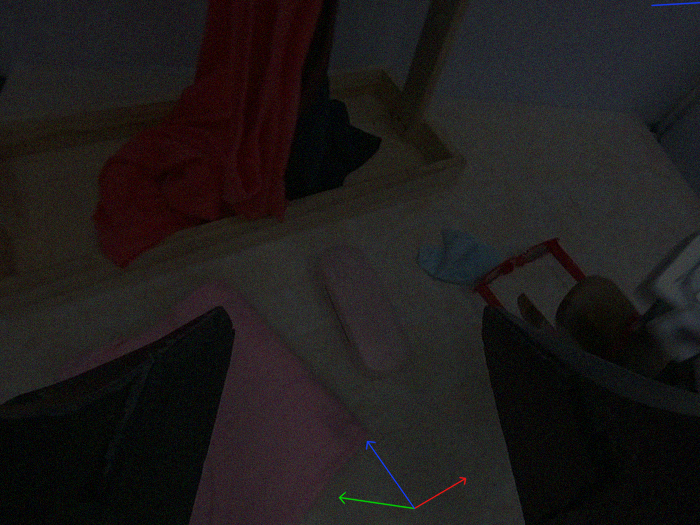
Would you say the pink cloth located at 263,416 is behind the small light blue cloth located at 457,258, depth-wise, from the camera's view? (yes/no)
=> No
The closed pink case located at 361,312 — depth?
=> It's about 18.0 inches away.
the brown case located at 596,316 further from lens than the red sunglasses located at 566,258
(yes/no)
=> No
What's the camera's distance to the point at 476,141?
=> The depth is 28.1 inches.
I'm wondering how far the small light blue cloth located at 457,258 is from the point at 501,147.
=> Roughly 11.2 inches in a straight line.
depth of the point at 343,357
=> That's 18.4 inches.
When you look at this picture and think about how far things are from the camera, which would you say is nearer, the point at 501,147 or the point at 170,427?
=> Should be the point at 170,427.
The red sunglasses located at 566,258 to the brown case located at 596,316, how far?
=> I'd say 10.7 inches.
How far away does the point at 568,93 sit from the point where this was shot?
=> 31.7 inches.
